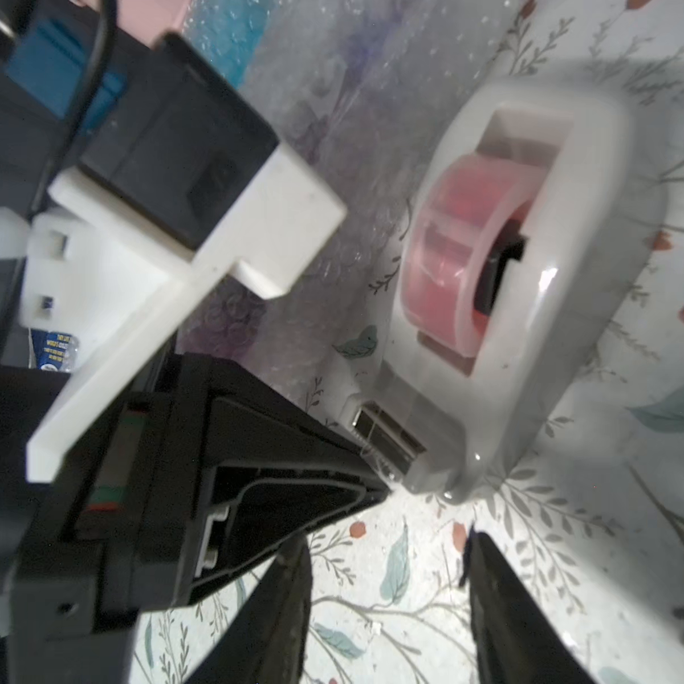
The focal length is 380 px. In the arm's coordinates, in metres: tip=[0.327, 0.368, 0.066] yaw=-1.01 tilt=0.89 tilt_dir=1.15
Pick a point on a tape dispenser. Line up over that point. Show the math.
Tape dispenser: pixel (531, 332)
Where the gripper would land: (483, 519)
Gap right in the image ≈ 0.034 m
Gap up in the image ≈ 0.051 m
Image right, in the arm's axes = (cos(yaw), sin(yaw)) = (cos(-1.01), sin(-1.01)) = (0.532, -0.847)
Image up, in the arm's axes = (-sin(yaw), cos(yaw)) = (0.847, 0.532)
Move = gap right × image right + gap up × image up = 0.034 × (0.532, -0.847) + 0.051 × (0.847, 0.532) = (0.061, -0.002) m
Goal = tip + move = (0.327, 0.368) + (0.061, -0.002) = (0.388, 0.366) m
Length of the move = √(0.061² + (-0.002)²) = 0.061 m
Lined up to begin with (within 0.02 m)? 0.061 ≥ 0.02, so no
